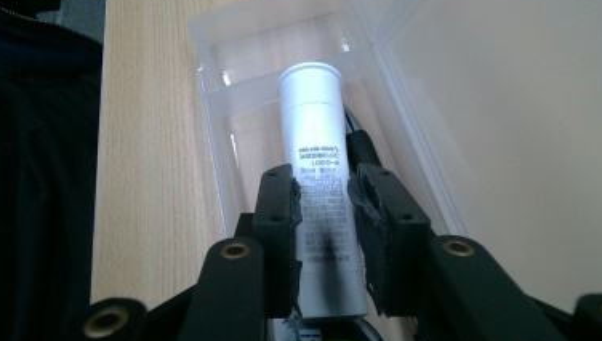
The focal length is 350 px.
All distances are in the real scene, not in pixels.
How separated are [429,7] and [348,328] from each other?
5.95 inches

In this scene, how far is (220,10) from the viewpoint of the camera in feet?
0.577

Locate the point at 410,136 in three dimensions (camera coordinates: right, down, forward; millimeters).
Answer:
(45, -14, 145)

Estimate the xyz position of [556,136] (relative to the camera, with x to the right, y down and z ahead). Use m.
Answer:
(0.102, -0.013, 0.139)

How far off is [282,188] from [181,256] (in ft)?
0.232

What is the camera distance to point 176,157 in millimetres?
151

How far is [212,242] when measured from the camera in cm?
13.7

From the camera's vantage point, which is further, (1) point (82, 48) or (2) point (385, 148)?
(1) point (82, 48)

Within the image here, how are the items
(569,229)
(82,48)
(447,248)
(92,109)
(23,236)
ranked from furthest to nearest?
(82,48), (92,109), (23,236), (569,229), (447,248)

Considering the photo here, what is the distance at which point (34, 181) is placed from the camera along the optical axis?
172 mm

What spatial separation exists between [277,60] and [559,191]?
0.420 ft

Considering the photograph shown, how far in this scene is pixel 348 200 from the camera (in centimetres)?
9.7

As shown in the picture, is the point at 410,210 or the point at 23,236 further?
the point at 23,236

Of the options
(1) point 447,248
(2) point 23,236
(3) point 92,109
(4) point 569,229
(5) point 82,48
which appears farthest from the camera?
(5) point 82,48

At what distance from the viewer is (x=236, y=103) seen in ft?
0.517

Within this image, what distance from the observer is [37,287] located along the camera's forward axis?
0.508 ft

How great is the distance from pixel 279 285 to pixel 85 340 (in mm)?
36

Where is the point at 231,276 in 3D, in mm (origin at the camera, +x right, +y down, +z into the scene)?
(-12, 19, 61)

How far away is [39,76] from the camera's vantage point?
266 millimetres

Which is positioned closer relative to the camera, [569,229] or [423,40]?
[569,229]

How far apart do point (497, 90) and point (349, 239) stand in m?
0.104

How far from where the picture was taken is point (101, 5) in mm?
1006

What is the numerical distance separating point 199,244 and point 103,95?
9.0 cm
